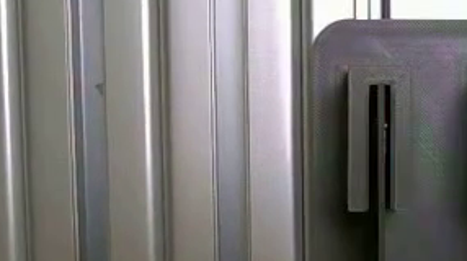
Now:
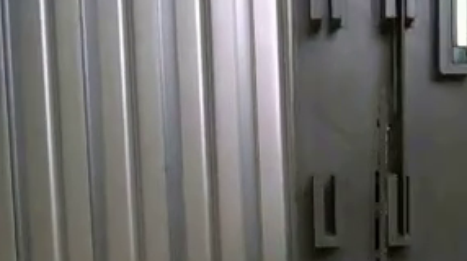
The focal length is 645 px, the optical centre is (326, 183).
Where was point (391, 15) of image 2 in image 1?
out of view
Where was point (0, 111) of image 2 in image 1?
out of view
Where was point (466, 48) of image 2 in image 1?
out of view
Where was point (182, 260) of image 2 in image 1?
out of view
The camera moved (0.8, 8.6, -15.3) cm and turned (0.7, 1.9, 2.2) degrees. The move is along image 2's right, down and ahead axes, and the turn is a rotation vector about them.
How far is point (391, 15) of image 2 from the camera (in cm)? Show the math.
Same point in image 1: out of view, so can't triangulate
Depth by eye ≈ 31.0 cm
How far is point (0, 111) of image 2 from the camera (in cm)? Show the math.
Same point in image 1: out of view, so can't triangulate
Depth by eye ≈ 33.4 cm
